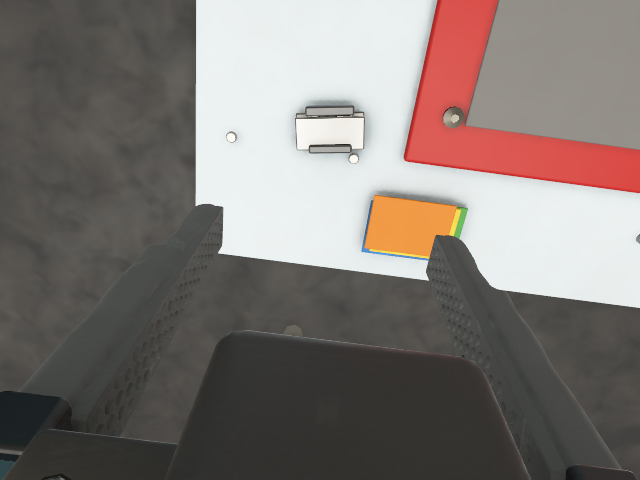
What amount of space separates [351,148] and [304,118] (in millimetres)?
43

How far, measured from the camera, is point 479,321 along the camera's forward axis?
0.380 ft

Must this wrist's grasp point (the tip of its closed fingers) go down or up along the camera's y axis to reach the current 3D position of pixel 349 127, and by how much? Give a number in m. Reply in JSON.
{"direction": "up", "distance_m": 0.087}

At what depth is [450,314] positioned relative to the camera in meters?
0.14

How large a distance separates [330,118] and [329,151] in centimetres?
2.5

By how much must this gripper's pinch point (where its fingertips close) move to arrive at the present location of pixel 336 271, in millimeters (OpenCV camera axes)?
(13, 30, 243)

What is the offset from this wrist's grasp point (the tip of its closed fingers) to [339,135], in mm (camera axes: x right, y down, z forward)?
(12, -81, 170)

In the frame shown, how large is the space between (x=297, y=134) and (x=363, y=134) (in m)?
0.05

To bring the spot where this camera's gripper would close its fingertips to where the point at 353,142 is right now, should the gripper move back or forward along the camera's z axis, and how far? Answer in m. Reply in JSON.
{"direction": "forward", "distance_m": 0.172}

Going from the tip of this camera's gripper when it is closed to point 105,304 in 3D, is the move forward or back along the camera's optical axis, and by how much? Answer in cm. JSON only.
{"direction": "back", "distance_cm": 6.7}

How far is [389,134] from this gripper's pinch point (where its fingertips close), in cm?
20.4

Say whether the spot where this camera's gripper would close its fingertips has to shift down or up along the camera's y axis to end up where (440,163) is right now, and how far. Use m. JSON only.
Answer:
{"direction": "up", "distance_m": 0.061}

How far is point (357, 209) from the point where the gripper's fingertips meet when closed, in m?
0.21

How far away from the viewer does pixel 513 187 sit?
36.3 cm

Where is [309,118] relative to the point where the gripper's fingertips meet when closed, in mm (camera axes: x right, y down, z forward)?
(-11, -93, 165)

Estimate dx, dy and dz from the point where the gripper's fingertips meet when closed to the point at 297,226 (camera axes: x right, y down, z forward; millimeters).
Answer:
(-23, -12, 217)

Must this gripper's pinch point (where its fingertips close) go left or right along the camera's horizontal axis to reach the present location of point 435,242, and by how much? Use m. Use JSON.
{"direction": "right", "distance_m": 0.041}

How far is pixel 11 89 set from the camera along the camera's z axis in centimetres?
34.9

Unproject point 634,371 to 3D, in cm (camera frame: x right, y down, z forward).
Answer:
(32.7, 13.7, 45.1)

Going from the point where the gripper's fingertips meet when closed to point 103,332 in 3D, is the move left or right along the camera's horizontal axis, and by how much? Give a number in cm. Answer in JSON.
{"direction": "left", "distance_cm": 4.9}
